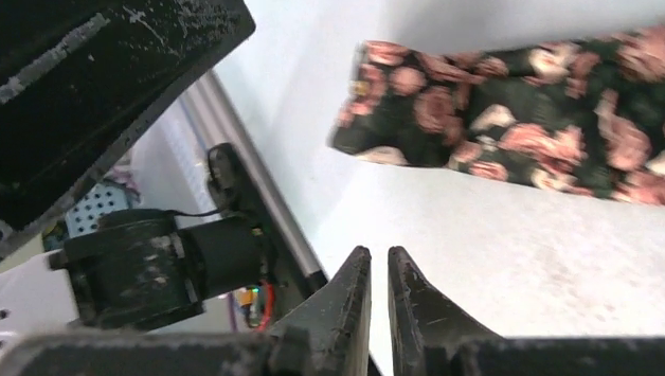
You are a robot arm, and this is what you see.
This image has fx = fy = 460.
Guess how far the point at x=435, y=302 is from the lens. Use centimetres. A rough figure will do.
9 centimetres
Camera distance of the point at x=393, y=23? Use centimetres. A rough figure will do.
26 centimetres
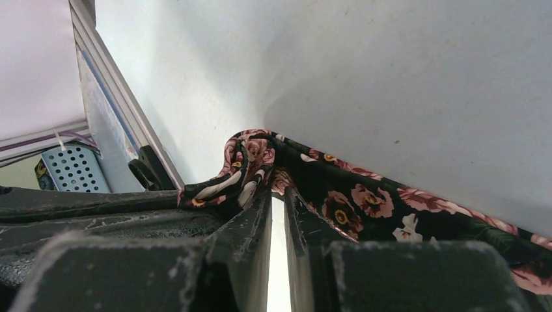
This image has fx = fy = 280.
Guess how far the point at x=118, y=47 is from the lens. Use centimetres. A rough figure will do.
28 centimetres
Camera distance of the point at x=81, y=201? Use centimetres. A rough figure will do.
10 centimetres
